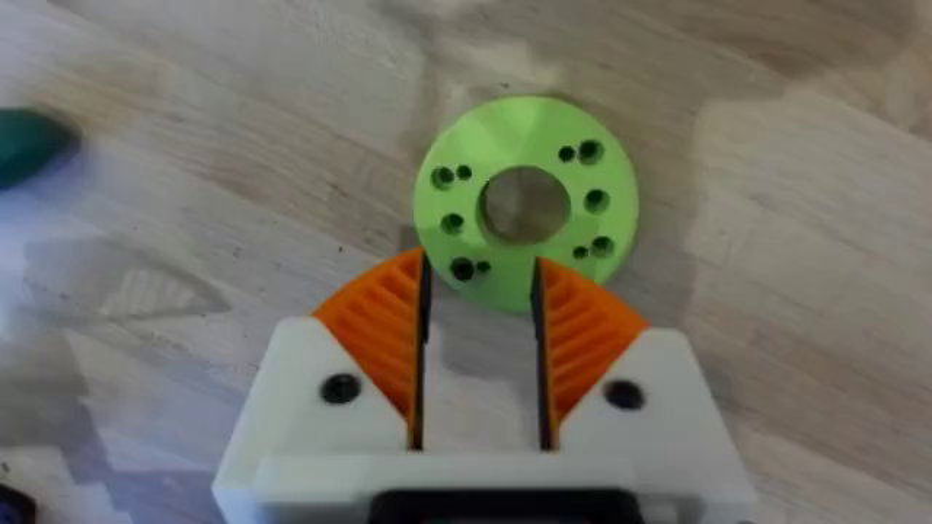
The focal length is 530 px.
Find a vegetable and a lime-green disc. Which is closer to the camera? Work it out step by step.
Vegetable: at (22, 146), depth ≈ 22.7 cm
Lime-green disc: at (526, 131), depth ≈ 20.6 cm
Compare the depths: 20.6 < 22.7
Closer: lime-green disc
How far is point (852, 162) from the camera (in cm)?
21.4
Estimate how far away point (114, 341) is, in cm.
27.6
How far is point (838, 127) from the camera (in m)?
0.21
